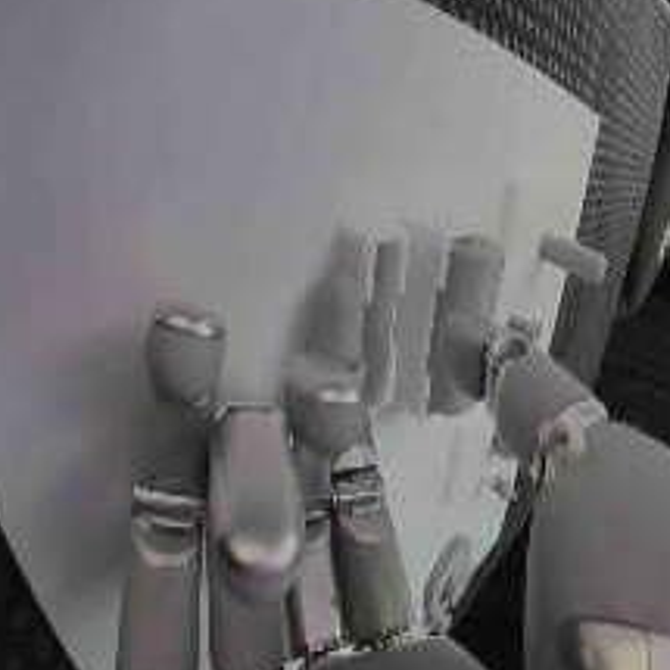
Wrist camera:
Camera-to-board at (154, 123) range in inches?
3.4 in
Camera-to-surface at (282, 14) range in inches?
3.9 in
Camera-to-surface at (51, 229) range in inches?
3.1 in
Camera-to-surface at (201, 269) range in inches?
4.2 in
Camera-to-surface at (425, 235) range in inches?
6.5 in
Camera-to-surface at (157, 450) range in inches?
4.3 in
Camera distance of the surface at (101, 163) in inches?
3.2 in
